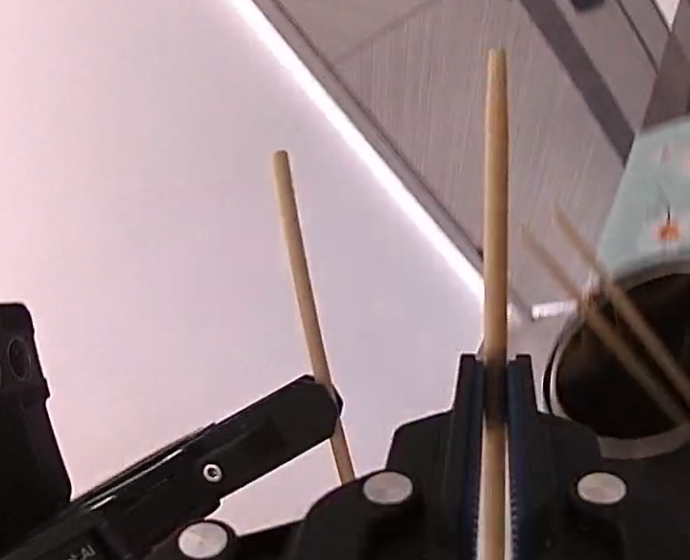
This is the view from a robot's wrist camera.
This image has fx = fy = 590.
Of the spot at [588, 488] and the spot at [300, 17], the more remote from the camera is the spot at [300, 17].
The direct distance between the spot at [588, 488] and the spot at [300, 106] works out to 1.6 m.
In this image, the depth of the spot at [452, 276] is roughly 1.9 m.
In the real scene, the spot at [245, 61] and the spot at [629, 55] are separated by 1.0 m, point to point.
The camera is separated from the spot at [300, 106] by 1.6 m.
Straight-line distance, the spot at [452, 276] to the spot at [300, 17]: 0.9 m.
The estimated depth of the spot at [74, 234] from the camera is 1.3 m.
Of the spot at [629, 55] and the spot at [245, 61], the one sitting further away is the spot at [245, 61].
